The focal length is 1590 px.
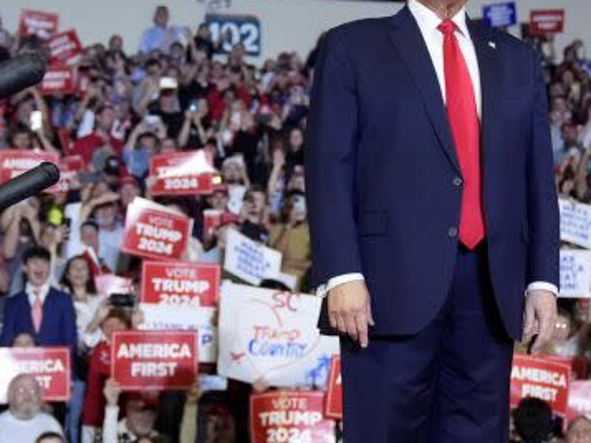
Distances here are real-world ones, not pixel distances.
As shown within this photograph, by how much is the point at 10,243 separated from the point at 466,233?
6.14 metres

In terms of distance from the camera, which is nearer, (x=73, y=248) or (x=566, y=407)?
(x=566, y=407)

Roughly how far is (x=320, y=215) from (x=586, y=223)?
6.96 metres

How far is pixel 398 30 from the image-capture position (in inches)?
121

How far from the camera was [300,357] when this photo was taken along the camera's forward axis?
7.84m

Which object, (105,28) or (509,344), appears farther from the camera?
(105,28)

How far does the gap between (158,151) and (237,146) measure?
27.3 inches

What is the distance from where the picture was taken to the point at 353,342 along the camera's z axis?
2940mm

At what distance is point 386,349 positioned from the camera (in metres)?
2.92

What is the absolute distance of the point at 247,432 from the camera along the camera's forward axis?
7.92 metres

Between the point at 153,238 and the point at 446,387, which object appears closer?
the point at 446,387

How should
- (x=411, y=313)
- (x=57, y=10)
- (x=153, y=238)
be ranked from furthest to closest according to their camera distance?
(x=57, y=10) → (x=153, y=238) → (x=411, y=313)

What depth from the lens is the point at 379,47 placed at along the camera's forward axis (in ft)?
10.0

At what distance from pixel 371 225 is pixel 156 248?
19.7 ft

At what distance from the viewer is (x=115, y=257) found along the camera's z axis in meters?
9.50

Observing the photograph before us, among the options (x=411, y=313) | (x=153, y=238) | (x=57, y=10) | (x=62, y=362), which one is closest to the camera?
(x=411, y=313)

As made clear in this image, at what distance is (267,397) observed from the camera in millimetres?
7360

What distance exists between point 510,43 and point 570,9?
44.9 feet

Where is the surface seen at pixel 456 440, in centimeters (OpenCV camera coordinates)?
(30, 40, 294)

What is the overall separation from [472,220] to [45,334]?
5311mm

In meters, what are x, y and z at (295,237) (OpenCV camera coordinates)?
(0.00, 0.09, 9.61)

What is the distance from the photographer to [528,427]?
19.5 feet

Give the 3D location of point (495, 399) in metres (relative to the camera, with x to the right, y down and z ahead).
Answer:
(0.37, 0.33, 2.96)
